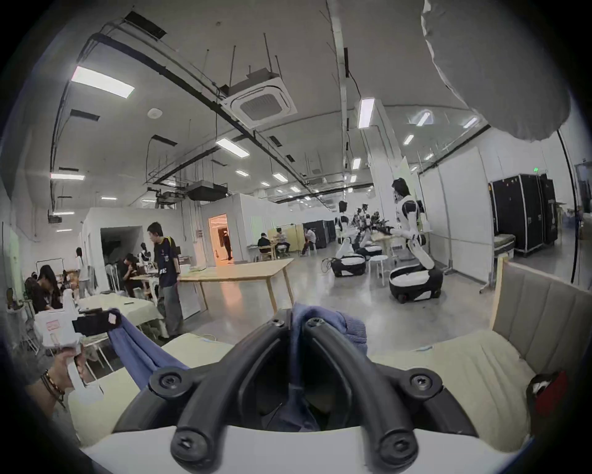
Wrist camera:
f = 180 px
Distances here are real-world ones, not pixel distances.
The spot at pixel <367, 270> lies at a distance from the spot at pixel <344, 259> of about 2 feet.
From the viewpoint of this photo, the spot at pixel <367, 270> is 12 feet away.
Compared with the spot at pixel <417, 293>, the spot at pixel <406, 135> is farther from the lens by 14 feet.
